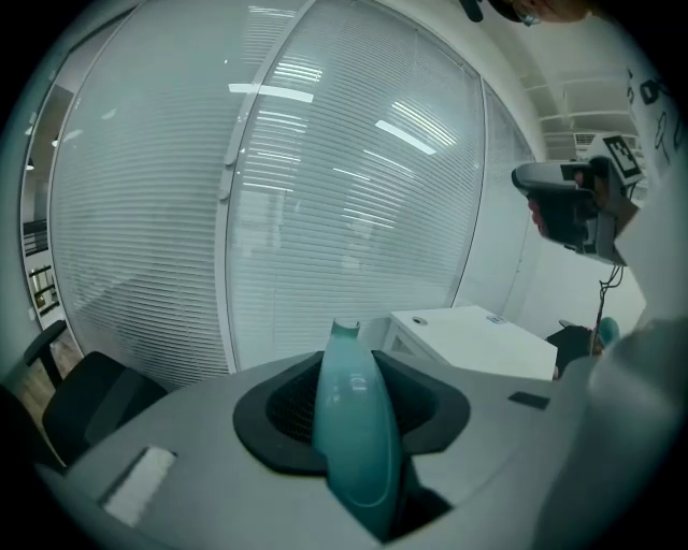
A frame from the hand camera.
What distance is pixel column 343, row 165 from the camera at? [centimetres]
About 44.4 cm.

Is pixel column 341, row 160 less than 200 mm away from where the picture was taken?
No.

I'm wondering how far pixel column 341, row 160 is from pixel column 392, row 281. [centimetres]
About 48.2 cm.

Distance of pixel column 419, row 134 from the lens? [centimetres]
About 47.8 cm.

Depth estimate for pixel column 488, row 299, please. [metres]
About 1.037 m.

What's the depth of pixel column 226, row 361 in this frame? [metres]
About 0.507 m.

